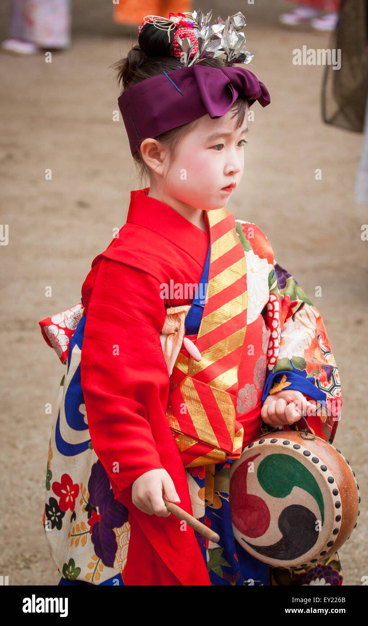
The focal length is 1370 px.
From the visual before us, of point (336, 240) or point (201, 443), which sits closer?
point (201, 443)

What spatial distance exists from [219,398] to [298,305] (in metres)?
0.54

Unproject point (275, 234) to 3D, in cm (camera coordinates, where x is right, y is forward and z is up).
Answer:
(51, 770, 44)

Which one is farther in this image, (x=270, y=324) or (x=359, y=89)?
(x=359, y=89)

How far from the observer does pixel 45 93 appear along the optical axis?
12000 mm

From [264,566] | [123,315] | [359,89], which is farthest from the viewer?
[359,89]

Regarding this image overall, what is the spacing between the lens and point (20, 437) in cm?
463

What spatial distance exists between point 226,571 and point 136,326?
620mm

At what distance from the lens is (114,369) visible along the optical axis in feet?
7.80

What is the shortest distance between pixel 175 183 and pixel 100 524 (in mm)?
697

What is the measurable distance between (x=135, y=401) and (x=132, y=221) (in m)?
0.41

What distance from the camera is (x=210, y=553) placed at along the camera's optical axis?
2723 mm

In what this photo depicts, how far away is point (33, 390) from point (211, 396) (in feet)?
8.66

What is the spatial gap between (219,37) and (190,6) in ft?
42.8

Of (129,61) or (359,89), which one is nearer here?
(129,61)

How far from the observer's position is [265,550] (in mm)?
2627

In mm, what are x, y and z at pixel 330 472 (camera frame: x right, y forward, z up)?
(271, 2539, -295)

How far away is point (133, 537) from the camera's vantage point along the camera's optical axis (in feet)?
8.54

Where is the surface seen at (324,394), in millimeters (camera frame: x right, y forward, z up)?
(290, 2832, -168)

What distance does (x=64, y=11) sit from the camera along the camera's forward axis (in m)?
13.6

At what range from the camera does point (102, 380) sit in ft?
7.90

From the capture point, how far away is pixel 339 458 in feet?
8.59

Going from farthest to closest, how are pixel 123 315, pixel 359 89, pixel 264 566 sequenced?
pixel 359 89 → pixel 264 566 → pixel 123 315
